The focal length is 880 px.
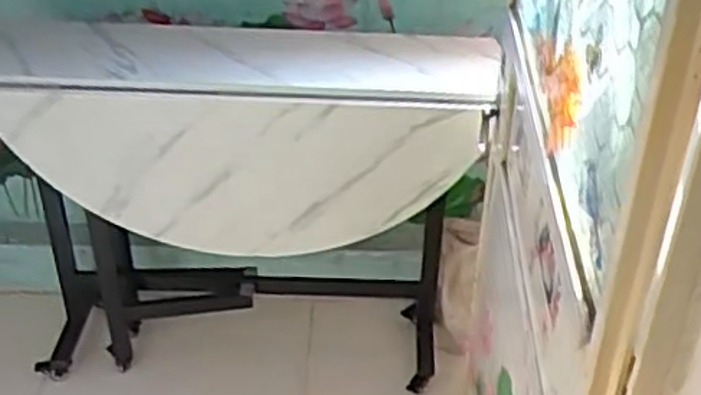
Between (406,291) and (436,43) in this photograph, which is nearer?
(436,43)

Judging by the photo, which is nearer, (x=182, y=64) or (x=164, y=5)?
(x=182, y=64)

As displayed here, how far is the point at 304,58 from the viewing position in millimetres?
1586

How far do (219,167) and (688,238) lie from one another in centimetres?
108.7

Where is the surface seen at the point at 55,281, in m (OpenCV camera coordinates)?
(-0.695, 0.199, 2.093)

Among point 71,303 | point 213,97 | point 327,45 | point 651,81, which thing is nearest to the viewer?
point 651,81

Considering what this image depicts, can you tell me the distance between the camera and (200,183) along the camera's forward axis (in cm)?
160.5

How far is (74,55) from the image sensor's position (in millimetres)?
1595

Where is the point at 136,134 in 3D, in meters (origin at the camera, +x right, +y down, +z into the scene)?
(-0.371, -0.108, 1.543)

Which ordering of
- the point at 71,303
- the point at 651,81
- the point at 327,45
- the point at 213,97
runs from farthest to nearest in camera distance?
the point at 71,303 > the point at 327,45 > the point at 213,97 > the point at 651,81

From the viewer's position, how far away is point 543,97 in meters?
1.03

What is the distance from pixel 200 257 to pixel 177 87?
56.9 cm

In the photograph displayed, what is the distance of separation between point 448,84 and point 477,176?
599 mm

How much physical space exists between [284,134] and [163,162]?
0.23 meters

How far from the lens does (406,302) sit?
6.857ft

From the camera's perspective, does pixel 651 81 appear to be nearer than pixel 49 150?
Yes

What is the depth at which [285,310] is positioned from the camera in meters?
2.14

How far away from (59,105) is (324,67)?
1.513 ft

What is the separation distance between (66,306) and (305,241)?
0.70m

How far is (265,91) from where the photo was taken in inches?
59.82

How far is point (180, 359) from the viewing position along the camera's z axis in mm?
2107

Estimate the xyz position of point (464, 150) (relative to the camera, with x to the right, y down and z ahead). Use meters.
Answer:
(0.199, -0.082, 1.543)

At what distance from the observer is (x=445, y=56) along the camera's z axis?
1.71m
